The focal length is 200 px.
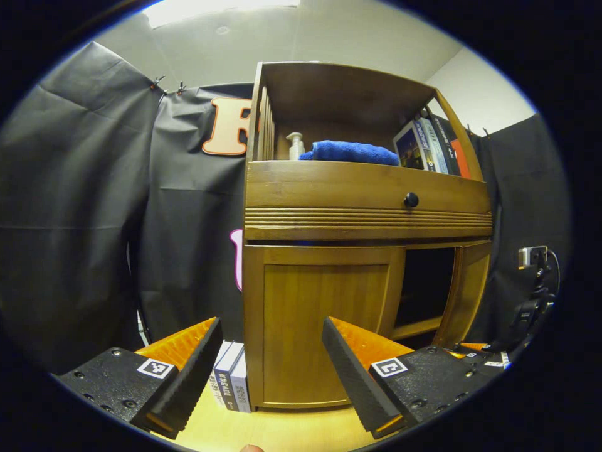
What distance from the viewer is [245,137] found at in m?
0.701

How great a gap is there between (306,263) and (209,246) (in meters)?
0.435

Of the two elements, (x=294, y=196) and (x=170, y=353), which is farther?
(x=294, y=196)

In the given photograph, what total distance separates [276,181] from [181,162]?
19.47 inches

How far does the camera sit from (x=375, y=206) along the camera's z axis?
1.005 feet

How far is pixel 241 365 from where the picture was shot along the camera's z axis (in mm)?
352

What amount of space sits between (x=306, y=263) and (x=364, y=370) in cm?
22.7

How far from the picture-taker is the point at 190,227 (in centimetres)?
56.4

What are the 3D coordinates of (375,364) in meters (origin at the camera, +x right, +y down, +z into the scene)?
(0.040, 0.075, 0.070)

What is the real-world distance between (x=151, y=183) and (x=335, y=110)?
2.350ft

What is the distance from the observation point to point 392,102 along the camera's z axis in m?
0.536

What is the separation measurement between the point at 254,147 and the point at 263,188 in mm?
107

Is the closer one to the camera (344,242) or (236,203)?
(344,242)

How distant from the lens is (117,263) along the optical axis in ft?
1.148

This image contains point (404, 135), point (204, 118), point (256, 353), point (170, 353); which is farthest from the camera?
point (204, 118)

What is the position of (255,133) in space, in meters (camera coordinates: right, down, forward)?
(-0.082, -0.204, 0.343)

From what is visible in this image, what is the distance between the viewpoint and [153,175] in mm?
502

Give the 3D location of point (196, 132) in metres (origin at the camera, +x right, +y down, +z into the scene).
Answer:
(-0.392, -0.422, 0.628)

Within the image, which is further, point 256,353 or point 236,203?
point 236,203

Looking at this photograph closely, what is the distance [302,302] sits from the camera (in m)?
0.296

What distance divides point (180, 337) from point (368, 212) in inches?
11.80

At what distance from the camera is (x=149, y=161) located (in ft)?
1.597

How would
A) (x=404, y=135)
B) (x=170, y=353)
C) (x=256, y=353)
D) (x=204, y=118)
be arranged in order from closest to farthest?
(x=170, y=353), (x=256, y=353), (x=404, y=135), (x=204, y=118)
